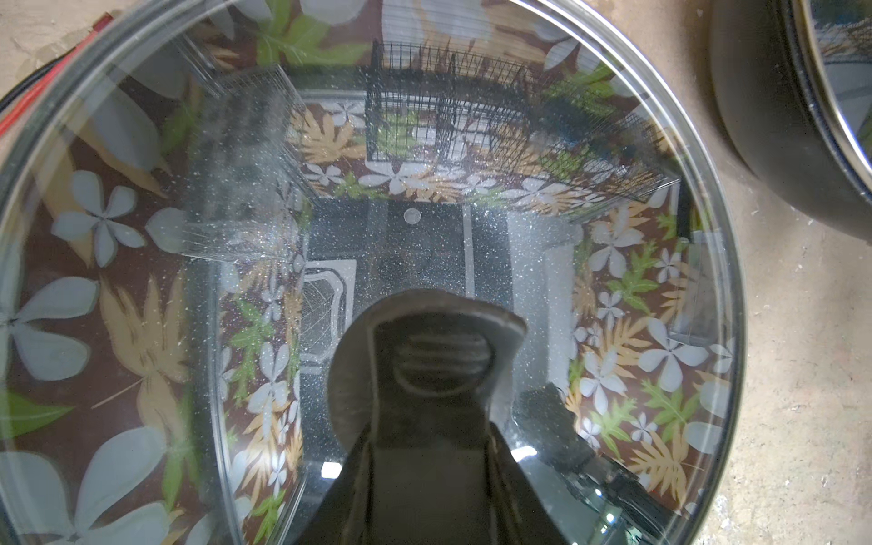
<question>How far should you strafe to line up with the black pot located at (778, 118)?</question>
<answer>Right: 7.6 in</answer>
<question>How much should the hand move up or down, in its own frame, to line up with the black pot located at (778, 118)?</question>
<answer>Up: 3.2 in</answer>
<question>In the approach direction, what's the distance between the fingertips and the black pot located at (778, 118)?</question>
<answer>4.9 in</answer>
